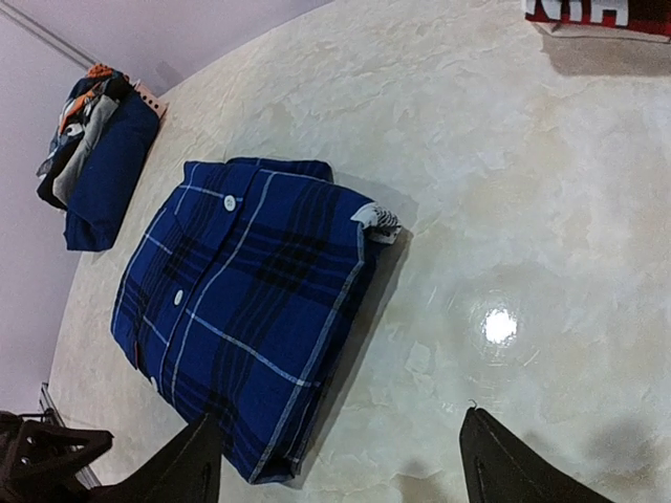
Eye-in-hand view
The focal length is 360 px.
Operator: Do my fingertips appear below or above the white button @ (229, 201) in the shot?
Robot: Below
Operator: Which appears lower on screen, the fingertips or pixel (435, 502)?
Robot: Pixel (435, 502)
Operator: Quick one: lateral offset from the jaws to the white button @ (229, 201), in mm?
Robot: Left by 86 millimetres
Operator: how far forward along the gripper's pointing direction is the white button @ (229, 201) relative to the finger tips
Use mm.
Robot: 204 millimetres
